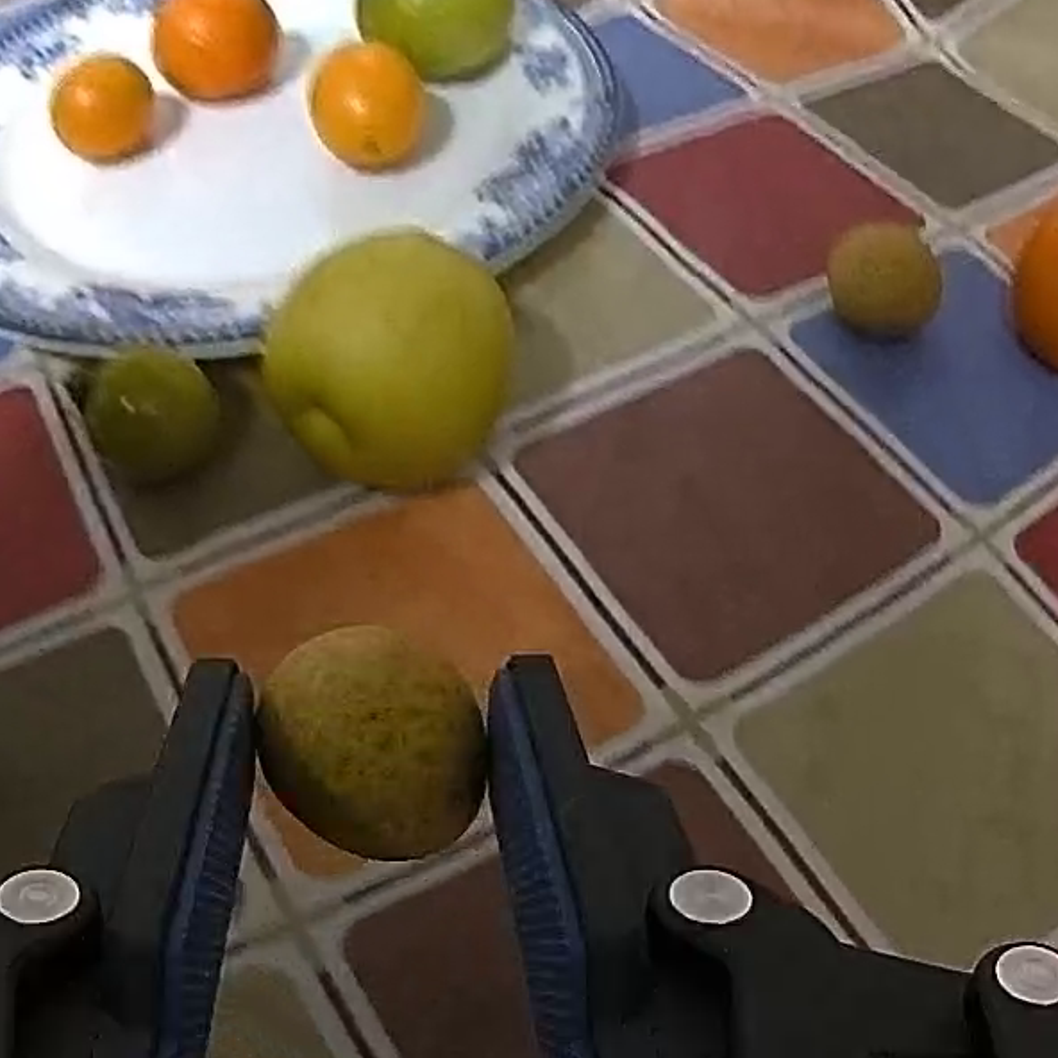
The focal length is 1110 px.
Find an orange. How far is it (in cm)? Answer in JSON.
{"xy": [369, 93], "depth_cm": 28.9}
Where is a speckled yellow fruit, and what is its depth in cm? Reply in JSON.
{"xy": [369, 730], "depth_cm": 11.1}
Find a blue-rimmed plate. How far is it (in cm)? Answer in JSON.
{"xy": [179, 247], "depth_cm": 28.9}
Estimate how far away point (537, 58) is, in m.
0.324
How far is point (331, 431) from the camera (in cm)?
21.2
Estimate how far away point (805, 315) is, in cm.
25.2
